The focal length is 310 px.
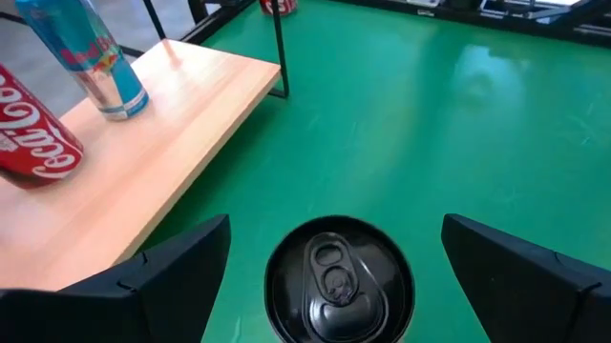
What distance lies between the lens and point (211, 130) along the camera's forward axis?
314mm

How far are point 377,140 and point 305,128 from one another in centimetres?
8.7

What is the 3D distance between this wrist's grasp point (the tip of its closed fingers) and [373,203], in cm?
19.4

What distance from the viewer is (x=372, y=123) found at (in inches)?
14.45

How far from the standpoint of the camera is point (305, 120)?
38.0cm

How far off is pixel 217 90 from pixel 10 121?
0.606 feet

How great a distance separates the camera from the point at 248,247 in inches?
10.99

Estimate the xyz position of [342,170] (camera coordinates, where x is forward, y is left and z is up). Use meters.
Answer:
(0.326, -0.035, 0.006)

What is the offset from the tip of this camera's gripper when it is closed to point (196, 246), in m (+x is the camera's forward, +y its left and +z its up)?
(-0.029, 0.040, 0.000)

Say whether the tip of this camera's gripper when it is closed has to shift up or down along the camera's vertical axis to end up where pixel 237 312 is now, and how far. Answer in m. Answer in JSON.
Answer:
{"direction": "down", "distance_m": 0.089}

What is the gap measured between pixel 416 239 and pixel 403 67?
0.875 feet

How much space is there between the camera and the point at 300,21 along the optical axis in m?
0.548

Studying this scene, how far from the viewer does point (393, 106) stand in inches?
15.04

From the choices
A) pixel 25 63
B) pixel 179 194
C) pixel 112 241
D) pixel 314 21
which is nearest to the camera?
pixel 112 241

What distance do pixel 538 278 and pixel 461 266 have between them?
1.13 inches

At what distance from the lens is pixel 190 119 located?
0.329 metres

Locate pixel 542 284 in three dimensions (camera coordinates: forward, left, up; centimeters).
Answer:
(6.7, -5.1, -2.4)

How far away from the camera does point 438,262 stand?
25.6 centimetres

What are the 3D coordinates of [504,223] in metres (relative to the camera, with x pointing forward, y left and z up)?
(0.272, -0.174, -0.042)

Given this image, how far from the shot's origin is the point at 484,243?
85 mm

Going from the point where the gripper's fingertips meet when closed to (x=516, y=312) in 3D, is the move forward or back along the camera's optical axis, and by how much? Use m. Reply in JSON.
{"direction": "back", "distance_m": 0.035}

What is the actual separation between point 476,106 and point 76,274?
1.408 feet

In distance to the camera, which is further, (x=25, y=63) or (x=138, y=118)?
(x=25, y=63)

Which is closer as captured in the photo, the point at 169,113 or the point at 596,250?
the point at 596,250

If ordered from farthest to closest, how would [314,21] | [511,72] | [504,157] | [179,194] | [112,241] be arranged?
[314,21], [511,72], [504,157], [179,194], [112,241]

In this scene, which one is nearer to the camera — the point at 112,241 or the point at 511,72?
the point at 112,241

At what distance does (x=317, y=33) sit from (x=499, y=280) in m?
0.510
